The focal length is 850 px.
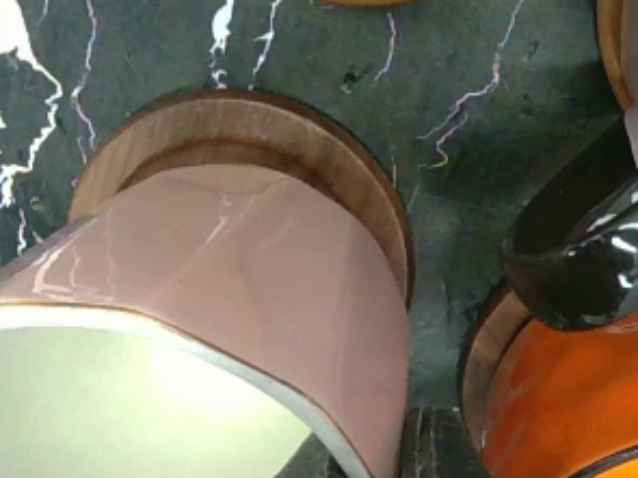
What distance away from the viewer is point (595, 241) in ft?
0.420

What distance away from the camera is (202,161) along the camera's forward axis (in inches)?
8.43

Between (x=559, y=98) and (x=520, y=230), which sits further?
(x=559, y=98)

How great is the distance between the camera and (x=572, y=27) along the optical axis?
19.8 centimetres

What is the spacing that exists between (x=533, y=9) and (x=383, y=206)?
0.058 m

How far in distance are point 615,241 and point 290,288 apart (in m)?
0.050

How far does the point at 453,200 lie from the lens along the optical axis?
0.708 ft

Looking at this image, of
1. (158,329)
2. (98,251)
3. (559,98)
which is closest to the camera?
(158,329)

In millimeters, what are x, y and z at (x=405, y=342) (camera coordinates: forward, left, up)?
(167, -17, -21)

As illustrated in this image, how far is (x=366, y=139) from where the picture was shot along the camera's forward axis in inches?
8.44

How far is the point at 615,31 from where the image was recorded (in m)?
0.189

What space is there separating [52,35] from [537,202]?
12.5 centimetres

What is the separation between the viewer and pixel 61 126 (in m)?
0.226

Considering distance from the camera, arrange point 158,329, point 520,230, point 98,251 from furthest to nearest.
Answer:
point 520,230 → point 98,251 → point 158,329

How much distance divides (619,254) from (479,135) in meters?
0.087

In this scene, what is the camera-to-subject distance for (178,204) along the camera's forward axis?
0.521 feet

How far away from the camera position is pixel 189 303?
0.365 feet

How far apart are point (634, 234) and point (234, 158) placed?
111 mm

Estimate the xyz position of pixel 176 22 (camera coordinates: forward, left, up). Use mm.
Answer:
(213, 33, 51)

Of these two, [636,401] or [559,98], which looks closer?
[636,401]

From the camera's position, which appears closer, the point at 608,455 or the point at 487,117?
the point at 608,455

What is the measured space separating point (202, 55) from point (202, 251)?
9.4cm

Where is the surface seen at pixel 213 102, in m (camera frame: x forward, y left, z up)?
(0.210, 0.024, 0.032)
